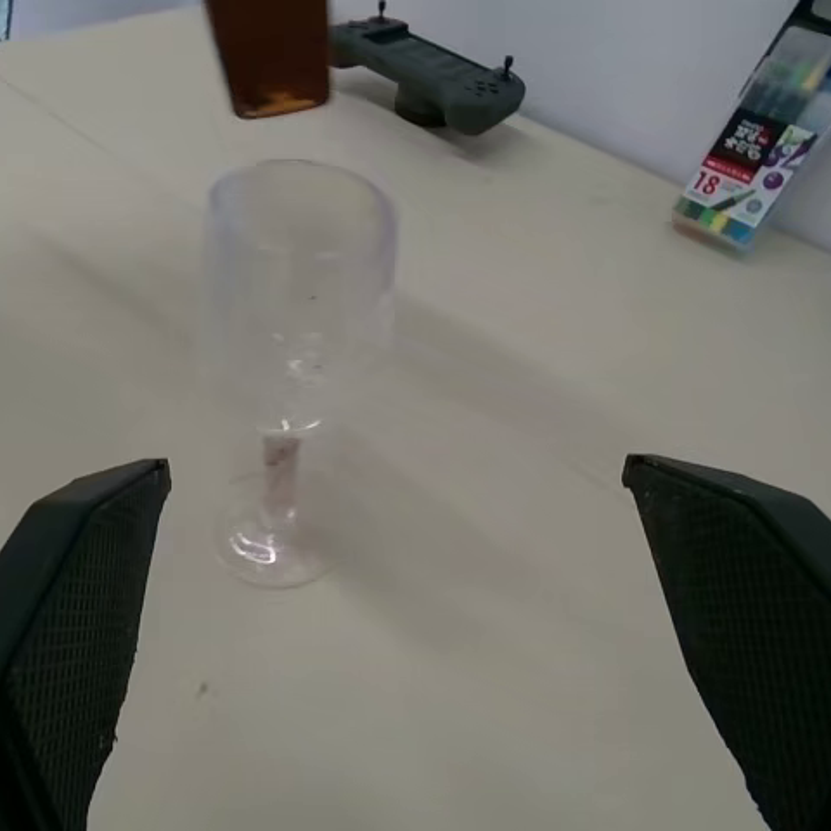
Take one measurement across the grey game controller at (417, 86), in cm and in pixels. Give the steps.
True size ~ 7.4 cm
Edges: (404, 117), (435, 44)
Size in the image = sqrt((435 - 404)**2 + (117 - 44)**2) = 79 px
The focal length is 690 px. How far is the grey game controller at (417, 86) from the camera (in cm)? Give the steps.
Depth = focal length * true size / size in the image = 690 * 7.4 / 79 = 64.6 cm
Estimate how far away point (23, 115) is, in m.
0.588
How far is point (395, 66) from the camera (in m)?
0.626
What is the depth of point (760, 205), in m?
0.526
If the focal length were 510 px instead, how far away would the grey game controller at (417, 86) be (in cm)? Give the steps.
Depth = focal length * true size / size in the image = 510 * 7.4 / 79 = 47.8 cm
